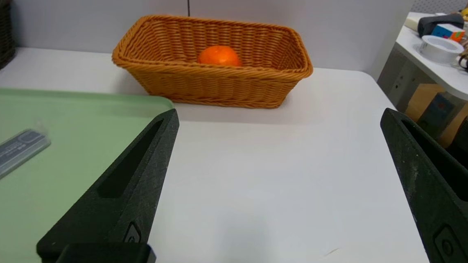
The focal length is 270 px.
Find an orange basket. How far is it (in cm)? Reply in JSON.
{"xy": [160, 47], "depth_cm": 51.2}
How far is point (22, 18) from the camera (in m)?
0.496
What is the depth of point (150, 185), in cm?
8.8
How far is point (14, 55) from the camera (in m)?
0.507
